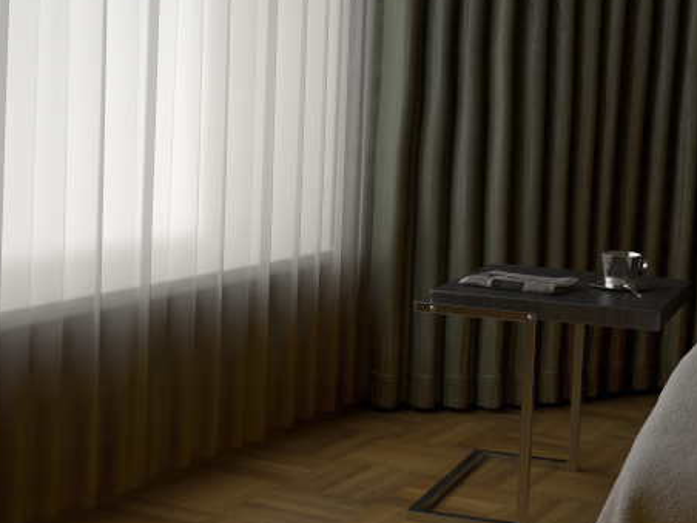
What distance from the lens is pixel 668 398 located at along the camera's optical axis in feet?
8.01

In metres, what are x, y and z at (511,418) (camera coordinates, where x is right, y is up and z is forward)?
(0.48, -0.46, 3.99)

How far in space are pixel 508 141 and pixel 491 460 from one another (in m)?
0.95

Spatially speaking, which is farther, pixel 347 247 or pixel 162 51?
pixel 347 247

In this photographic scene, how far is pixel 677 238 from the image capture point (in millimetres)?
4240

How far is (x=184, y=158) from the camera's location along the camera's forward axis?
3225 millimetres

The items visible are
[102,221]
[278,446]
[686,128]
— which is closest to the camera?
[102,221]

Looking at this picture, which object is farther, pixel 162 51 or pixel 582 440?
pixel 582 440

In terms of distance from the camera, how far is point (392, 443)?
146 inches

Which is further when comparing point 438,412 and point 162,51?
point 438,412

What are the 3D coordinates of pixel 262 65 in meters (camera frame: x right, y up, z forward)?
(-0.21, 0.49, 3.44)

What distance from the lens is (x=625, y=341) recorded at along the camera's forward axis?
426cm

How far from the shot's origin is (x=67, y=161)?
290 centimetres

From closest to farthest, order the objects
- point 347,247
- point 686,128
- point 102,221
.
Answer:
1. point 102,221
2. point 347,247
3. point 686,128

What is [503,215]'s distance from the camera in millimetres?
3960

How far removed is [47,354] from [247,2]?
100cm

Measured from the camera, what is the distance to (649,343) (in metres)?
4.29

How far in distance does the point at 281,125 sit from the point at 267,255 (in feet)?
1.13

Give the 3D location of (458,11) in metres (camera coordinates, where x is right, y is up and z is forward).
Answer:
(0.32, 0.72, 3.91)

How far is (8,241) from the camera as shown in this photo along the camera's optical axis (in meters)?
2.79

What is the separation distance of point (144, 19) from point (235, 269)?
0.70 metres

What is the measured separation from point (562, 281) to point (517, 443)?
80 centimetres

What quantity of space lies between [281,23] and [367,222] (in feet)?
2.37
